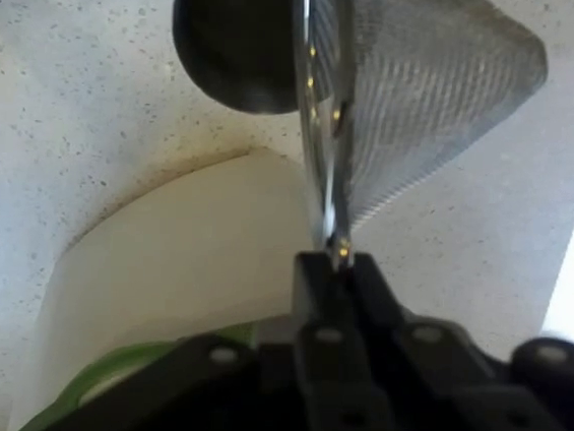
Q1. Need depth of the surface at column 348, row 52 from the camera. Measure in millimeters. Format: JSON
A1. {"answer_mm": 158}

Q2. Please determine how far apart the surface at column 23, row 2 and the strainer at column 441, row 63 are. Measure in millimeters. Format: JSON
A2. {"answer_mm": 321}

Q3. Compared with the surface at column 275, row 313, is the strainer at column 441, row 63 farther from the camera? Format: JSON
A3. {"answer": false}

Q4. what is distance of the surface at column 161, row 313 to the camera
Measure in millimeters. Format: JSON
A4. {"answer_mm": 360}

Q5. Can you tell if the surface at column 23, row 2 is closer to the camera than the surface at column 238, row 289? Format: JSON
A5. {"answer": false}

